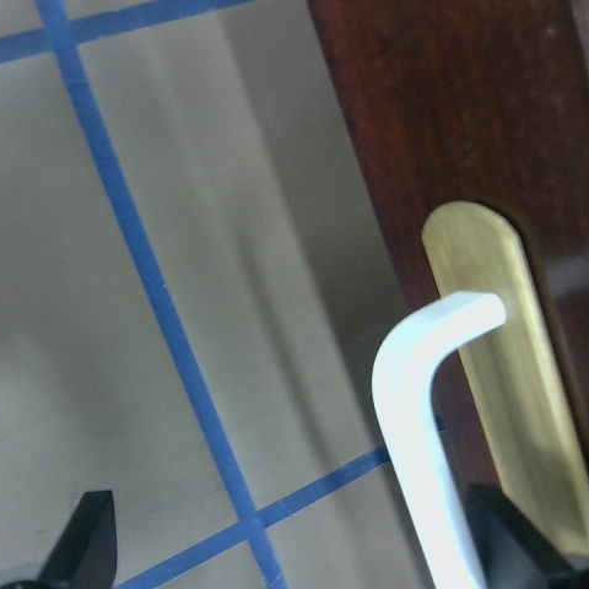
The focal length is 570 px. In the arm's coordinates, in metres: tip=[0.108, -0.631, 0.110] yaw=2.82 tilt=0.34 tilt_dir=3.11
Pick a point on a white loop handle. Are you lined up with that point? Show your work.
White loop handle: at (410, 356)
Going straight down, the gripper lands at: (192, 415)
Offset right in the picture ≈ 0.019 m
Offset up in the picture ≈ 0.043 m
Picture right, in the arm's axes = (cos(yaw), sin(yaw)) = (cos(2.82), sin(2.82)) = (-0.949, 0.316)
Picture up, in the arm's axes = (-sin(yaw), cos(yaw)) = (-0.316, -0.949)
Move = offset right × picture right + offset up × picture up = 0.019 × (-0.949, 0.316) + 0.043 × (-0.316, -0.949) = (-0.032, -0.035) m
Target = tip + move = (0.108, -0.631) + (-0.032, -0.035) = (0.076, -0.666) m
Distance to move = √((-0.032)² + (-0.035)²) = 0.047 m
Lined up (within 0.02 m)? 0.047 ≥ 0.02, so no
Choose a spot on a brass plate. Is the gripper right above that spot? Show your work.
Brass plate: at (475, 248)
Going straight down, the gripper lands at: (192, 415)
Offset right in the picture ≈ 0.037 m
Offset up in the picture ≈ 0.068 m
Picture right, in the arm's axes = (cos(yaw), sin(yaw)) = (cos(2.82), sin(2.82)) = (-0.949, 0.316)
Picture up, in the arm's axes = (-sin(yaw), cos(yaw)) = (-0.316, -0.949)
Move = offset right × picture right + offset up × picture up = 0.037 × (-0.949, 0.316) + 0.068 × (-0.316, -0.949) = (-0.057, -0.053) m
Target = tip + move = (0.108, -0.631) + (-0.057, -0.053) = (0.051, -0.684) m
Distance to move = √((-0.057)² + (-0.053)²) = 0.078 m
Lined up (within 0.02 m)? 0.078 ≥ 0.02, so no
